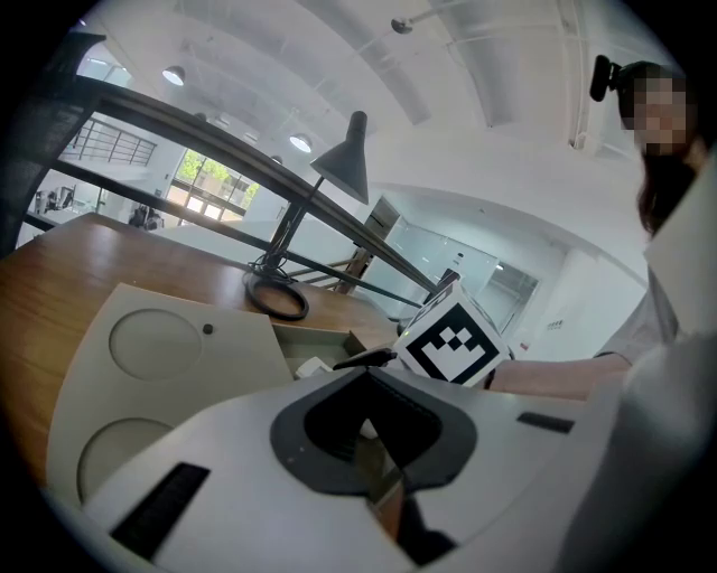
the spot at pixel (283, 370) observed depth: 14.7 centimetres
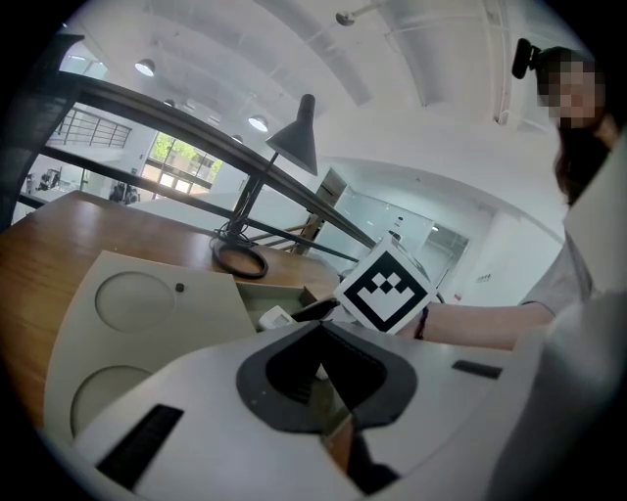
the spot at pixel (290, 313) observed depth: 28.3 centimetres
